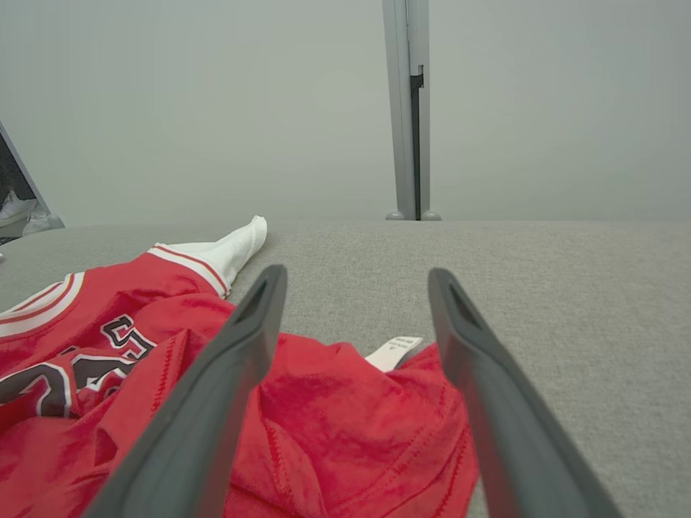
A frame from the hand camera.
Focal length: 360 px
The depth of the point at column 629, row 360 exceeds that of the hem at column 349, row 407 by 2.8cm.
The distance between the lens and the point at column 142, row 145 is 78.6cm.
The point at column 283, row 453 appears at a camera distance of 15.5cm.
